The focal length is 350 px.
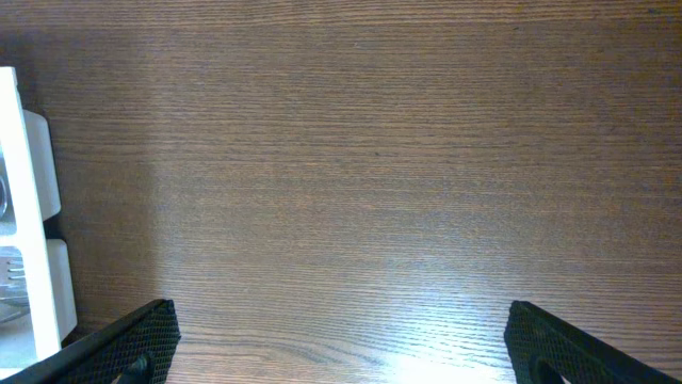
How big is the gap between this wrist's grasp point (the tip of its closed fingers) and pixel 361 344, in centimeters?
21.8

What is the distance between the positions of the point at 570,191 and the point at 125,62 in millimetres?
363

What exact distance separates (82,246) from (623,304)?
0.450 metres

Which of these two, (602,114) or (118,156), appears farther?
(118,156)

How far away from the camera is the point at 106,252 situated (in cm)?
29.4

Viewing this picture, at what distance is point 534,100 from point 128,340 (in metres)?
0.283

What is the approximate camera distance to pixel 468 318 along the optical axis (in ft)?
0.923

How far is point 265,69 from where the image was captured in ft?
0.874

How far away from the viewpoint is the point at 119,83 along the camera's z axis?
0.901 ft

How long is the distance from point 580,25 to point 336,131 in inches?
7.61

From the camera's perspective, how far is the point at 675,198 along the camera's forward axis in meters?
0.260

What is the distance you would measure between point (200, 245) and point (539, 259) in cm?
27.5

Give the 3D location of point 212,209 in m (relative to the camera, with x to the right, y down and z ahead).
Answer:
(-0.103, 0.016, 0.283)

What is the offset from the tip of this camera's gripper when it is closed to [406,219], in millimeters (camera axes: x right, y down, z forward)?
(55, -12, 179)

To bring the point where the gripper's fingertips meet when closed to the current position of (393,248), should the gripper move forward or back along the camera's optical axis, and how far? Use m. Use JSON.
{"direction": "forward", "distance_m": 0.183}

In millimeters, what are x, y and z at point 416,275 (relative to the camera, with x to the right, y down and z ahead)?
(63, 69, 279)

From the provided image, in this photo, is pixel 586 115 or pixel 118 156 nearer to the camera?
pixel 586 115

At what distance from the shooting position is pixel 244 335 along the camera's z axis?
29.6cm

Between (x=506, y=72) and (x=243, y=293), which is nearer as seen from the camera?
(x=506, y=72)

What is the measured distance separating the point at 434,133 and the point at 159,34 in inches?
8.95

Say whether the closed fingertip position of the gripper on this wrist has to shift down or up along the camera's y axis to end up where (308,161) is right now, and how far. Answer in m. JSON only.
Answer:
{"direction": "up", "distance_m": 0.058}

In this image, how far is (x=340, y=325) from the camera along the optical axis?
0.289 metres

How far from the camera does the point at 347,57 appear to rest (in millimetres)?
261

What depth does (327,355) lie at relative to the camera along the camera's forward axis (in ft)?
0.962

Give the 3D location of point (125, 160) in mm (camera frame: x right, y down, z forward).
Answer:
(-175, -25, 283)
